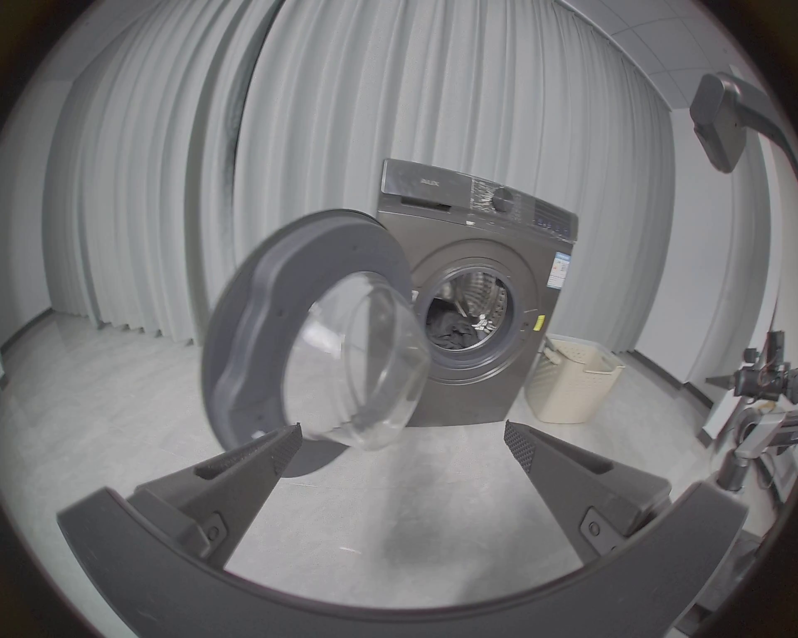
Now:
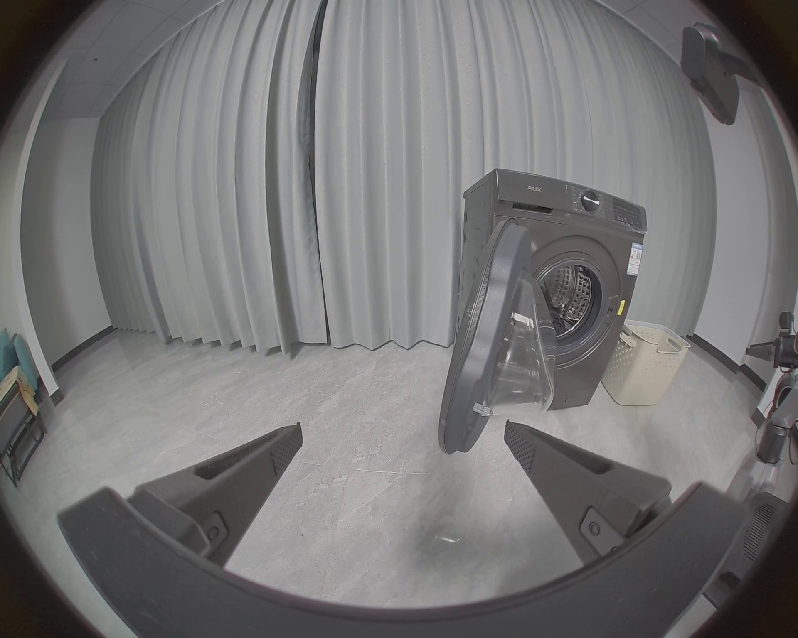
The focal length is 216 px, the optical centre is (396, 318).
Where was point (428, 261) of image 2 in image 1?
hidden
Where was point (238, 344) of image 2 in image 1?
[159, 333]
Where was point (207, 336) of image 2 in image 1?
[133, 322]
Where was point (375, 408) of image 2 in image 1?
hidden
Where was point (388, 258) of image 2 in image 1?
hidden
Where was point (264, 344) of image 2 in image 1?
[181, 334]
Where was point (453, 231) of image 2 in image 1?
hidden
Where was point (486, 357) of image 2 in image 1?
[238, 382]
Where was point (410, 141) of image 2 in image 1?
[337, 131]
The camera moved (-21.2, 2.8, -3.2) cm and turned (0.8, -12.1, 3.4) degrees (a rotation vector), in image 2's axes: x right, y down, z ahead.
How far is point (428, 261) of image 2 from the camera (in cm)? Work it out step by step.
Same point in image 1: hidden, so can't triangulate
Depth by eye ≈ 111.2 cm
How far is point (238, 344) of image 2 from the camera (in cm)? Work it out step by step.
Same point in image 1: (159, 333)
Lens distortion: too large to triangulate
Depth by eye ≈ 132.2 cm
